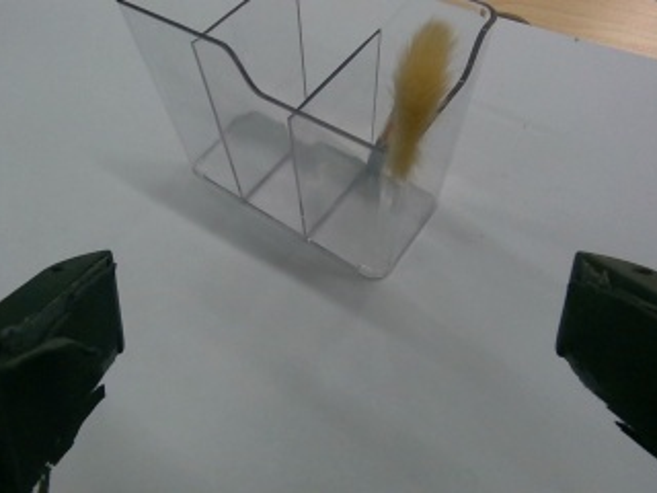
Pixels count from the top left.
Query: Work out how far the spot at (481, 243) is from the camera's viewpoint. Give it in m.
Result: Looks like 0.219 m.
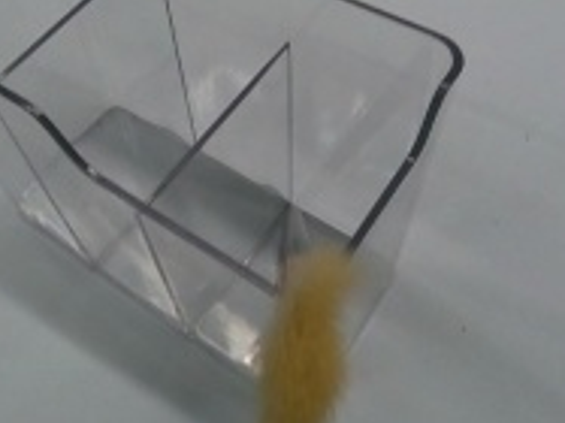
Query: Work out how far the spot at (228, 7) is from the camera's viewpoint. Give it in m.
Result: Looks like 0.167 m.
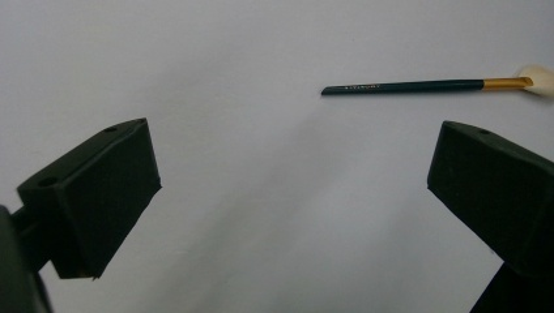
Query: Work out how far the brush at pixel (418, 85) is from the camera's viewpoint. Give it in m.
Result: Looks like 0.189 m.
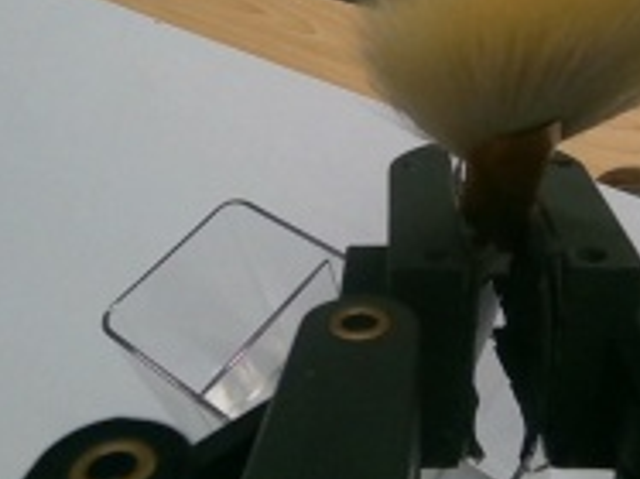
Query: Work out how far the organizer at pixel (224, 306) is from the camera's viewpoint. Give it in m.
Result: Looks like 0.276 m.
